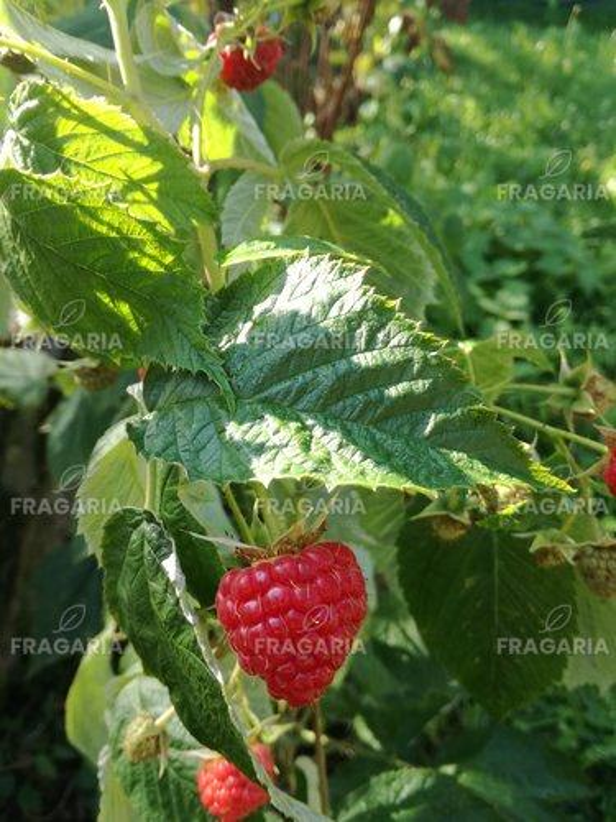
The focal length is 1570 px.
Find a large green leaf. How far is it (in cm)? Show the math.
Pixel: (326, 392)
Opposite edges: (148, 375), (519, 447)
Span in the image = √((519 − 148)² + (447 − 375)²) = 378 px
True span ≈ 5.3 cm
Distance = focal length × true span / span in the image = 1570 × 5.3 / 378 = 22.0 cm
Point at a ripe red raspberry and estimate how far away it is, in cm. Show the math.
Pixel: (294, 618)
Opposite edges: (263, 678), (334, 543)
Span in the image = √((334 − 263)² + (678 − 543)²) = 153 px
True span ≈ 2.2 cm
Distance = focal length × true span / span in the image = 1570 × 2.2 / 153 = 22.6 cm
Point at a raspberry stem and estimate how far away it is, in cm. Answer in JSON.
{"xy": [239, 517], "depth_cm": 23.5}
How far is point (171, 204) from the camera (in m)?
0.25
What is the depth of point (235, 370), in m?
0.23
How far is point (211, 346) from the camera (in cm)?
22.8
